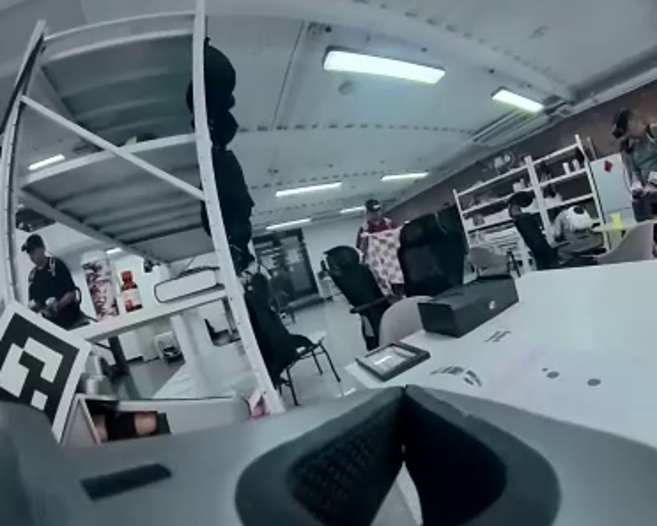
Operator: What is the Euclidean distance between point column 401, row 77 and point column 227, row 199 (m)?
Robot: 2.182 m
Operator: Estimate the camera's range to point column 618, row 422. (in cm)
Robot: 12.8 cm
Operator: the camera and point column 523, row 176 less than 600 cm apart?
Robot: yes
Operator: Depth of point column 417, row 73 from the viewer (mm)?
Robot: 1989 mm
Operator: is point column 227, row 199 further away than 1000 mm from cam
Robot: no
